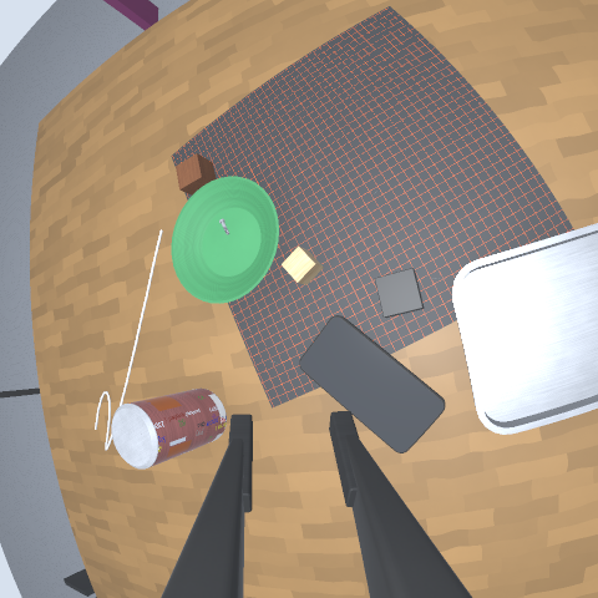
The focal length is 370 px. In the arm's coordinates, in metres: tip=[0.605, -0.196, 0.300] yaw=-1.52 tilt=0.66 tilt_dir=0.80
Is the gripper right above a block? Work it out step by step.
Block: at (399, 293)
Where the gripper would land, going straight down: (385, 364)
Error right in the image: about 0.016 m
Error up in the image: about 0.065 m
Image right, in the arm's axes = (cos(yaw), sin(yaw)) = (cos(-1.52), sin(-1.52)) = (0.051, -0.999)
Image up, in the arm's axes = (-sin(yaw), cos(yaw)) = (0.999, 0.051)
Move = error right * image right + error up * image up = 0.016 * (0.051, -0.999) + 0.065 * (0.999, 0.051) = (0.066, -0.013) m
Goal = tip + move = (0.605, -0.196) + (0.066, -0.013) = (0.671, -0.209) m
Length of the move = sqrt(0.066^2 + (-0.013)^2) = 0.067 m
Lined up (within 0.02 m)? 0.067 >= 0.02, so no
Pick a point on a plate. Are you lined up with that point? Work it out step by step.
Plate: at (219, 253)
Where the gripper would land, going straight down: (385, 364)
Error right in the image: about -0.184 m
Error up in the image: about 0.124 m
Image right, in the arm's axes = (cos(yaw), sin(yaw)) = (cos(-1.52), sin(-1.52)) = (0.051, -0.999)
Image up, in the arm's axes = (-sin(yaw), cos(yaw)) = (0.999, 0.051)
Move = error right * image right + error up * image up = -0.184 * (0.051, -0.999) + 0.124 * (0.999, 0.051) = (0.114, 0.190) m
Goal = tip + move = (0.605, -0.196) + (0.114, 0.190) = (0.719, -0.006) m
Length of the move = sqrt(0.114^2 + 0.190^2) = 0.222 m
Lined up (within 0.02 m)? 0.222 >= 0.02, so no
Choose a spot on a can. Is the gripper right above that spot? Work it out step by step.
Can: at (167, 426)
Where the gripper would land, going straight down: (385, 364)
Error right in the image: about -0.182 m
Error up in the image: about -0.055 m
Image right, in the arm's axes = (cos(yaw), sin(yaw)) = (cos(-1.52), sin(-1.52)) = (0.051, -0.999)
Image up, in the arm's axes = (-sin(yaw), cos(yaw)) = (0.999, 0.051)
Move = error right * image right + error up * image up = -0.182 * (0.051, -0.999) + (-0.055) * (0.999, 0.051) = (-0.064, 0.179) m
Goal = tip + move = (0.605, -0.196) + (-0.064, 0.179) = (0.541, -0.017) m
Length of the move = sqrt((-0.064)^2 + 0.179^2) = 0.190 m
Lined up (within 0.02 m)? 0.190 >= 0.02, so no
